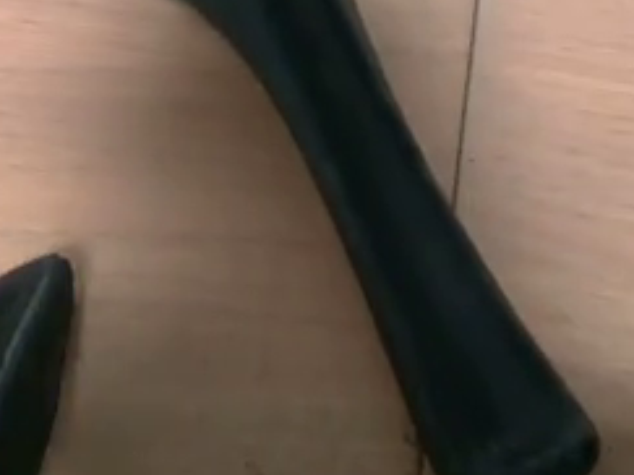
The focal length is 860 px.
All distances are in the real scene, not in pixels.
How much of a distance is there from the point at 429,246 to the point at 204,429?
0.144 feet

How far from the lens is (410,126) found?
147 mm

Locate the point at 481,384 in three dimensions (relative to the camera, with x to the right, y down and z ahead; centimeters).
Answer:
(2.3, 2.1, 11.9)

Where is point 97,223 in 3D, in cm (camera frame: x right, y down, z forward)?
(-3.6, -0.2, 14.3)

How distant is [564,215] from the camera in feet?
0.462

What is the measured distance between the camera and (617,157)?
0.473 feet

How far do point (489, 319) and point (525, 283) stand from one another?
1.6cm

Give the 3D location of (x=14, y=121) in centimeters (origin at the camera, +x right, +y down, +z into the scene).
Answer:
(-5.2, -2.0, 15.1)

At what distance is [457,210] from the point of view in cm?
14.2

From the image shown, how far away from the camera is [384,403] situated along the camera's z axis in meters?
0.129

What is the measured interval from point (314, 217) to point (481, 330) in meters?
0.035

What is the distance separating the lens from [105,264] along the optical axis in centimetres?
14.0

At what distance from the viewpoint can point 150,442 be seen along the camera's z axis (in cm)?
12.8

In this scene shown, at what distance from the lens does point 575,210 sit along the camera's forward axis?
14.1cm

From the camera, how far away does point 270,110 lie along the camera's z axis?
150 mm
